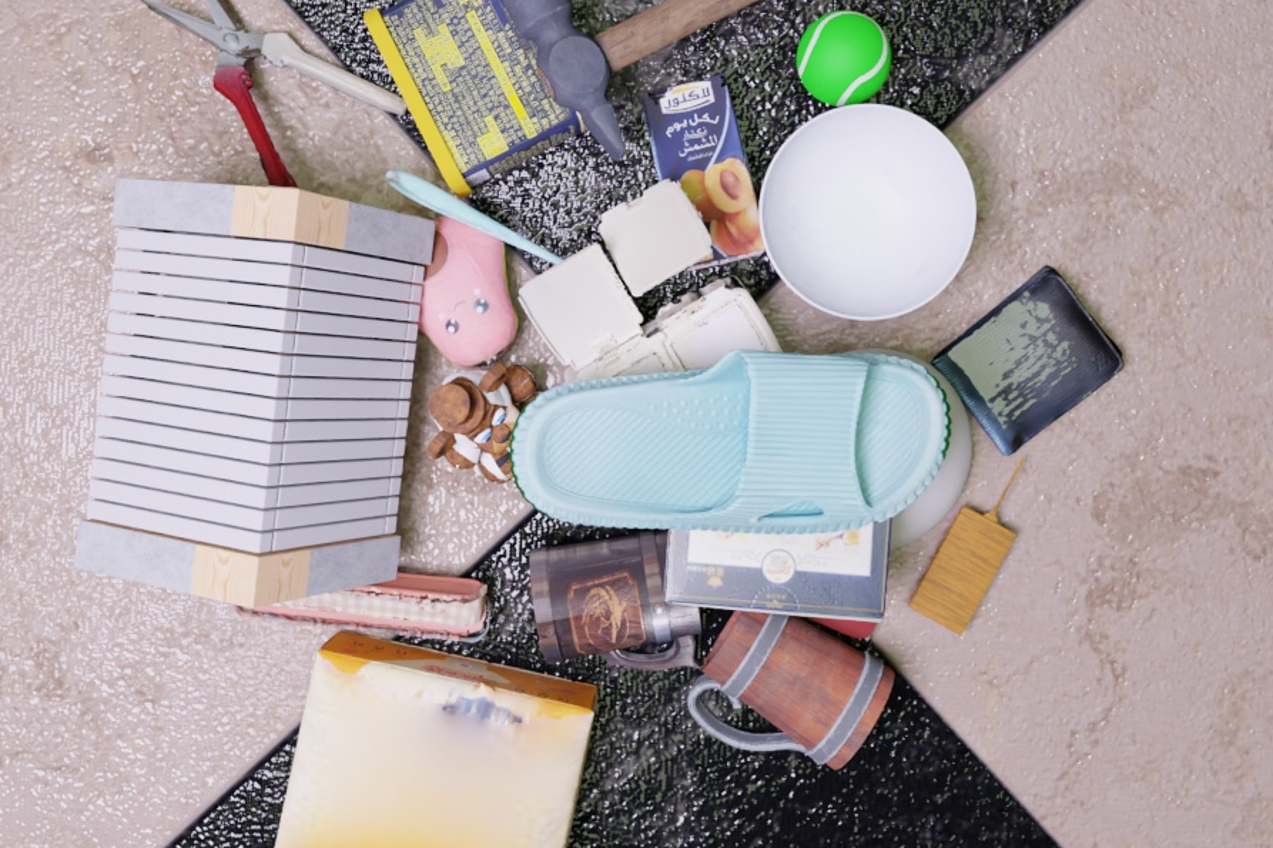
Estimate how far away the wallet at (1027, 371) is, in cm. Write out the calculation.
Edges: (966, 407), (1089, 311)
Physical size ≈ 11.0 cm
Size in pixels = √((1089 - 966)² + (407 - 311)²) = 156 px
Focal length ≈ 1310 px
Distance = focal length · physical size / size in pixels = 1310 · 11.0 / 156 = 92.4 cm
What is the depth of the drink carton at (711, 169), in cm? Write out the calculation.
Edges: (680, 83), (727, 261)
Physical size ≈ 13.0 cm
Size in pixels = √((727 - 680)² + (261 - 83)²) = 184 px
Distance = focal length · physical size / size in pixels = 1310 · 13.0 / 184 = 92.6 cm
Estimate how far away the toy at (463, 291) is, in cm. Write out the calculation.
Edges: (464, 224), (464, 366)
Physical size ≈ 10.0 cm
Size in pixels = 366 - 224 = 142 px
Distance = focal length · physical size / size in pixels = 1310 · 10.0 / 142 = 92.3 cm
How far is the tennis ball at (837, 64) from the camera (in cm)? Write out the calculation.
Edges: (841, 11), (841, 106)
Physical size ≈ 6.6 cm
Size in pixels = 106 - 11 = 95 px
Distance = focal length · physical size / size in pixels = 1310 · 6.6 / 95 = 91.0 cm
